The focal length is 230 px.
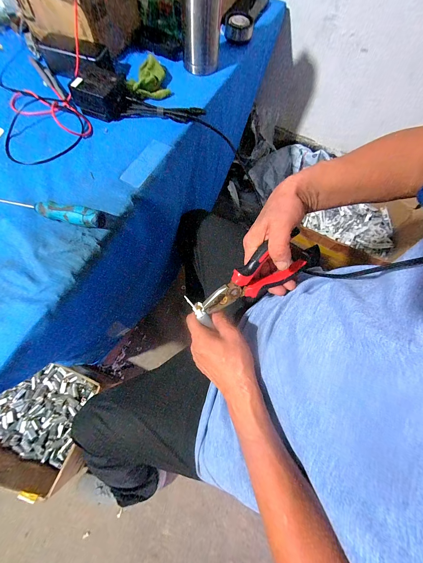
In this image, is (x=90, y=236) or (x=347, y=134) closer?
(x=90, y=236)

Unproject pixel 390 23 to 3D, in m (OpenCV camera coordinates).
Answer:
(0.460, -0.663, 0.599)

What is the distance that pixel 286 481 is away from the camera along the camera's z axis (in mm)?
244

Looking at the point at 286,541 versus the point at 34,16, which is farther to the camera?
the point at 34,16

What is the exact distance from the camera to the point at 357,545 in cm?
16.5

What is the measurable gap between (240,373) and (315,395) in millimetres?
83

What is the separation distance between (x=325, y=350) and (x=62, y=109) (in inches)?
23.66

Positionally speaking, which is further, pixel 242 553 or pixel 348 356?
pixel 242 553

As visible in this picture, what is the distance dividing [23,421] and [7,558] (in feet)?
1.205

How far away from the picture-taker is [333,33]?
0.657 m

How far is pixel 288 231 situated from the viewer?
0.274 meters

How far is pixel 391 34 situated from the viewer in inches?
24.28

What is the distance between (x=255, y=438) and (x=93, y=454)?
1.308ft

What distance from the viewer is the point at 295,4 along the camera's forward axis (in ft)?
2.146

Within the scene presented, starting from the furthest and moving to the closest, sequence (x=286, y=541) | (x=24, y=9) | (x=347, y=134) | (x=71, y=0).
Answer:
(x=347, y=134)
(x=24, y=9)
(x=71, y=0)
(x=286, y=541)

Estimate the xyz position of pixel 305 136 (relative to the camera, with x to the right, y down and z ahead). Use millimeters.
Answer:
(367, -572, 916)

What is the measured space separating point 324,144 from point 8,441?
1.509m

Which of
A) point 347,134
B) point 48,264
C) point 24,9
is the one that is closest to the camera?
point 48,264

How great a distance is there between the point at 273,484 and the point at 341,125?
1.066 metres

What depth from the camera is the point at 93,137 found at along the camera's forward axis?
0.441 meters

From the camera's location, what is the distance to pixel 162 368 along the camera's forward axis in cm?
50.0

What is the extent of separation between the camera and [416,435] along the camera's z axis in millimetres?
160

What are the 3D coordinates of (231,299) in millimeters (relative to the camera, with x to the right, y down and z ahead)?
(27, 24, 316)
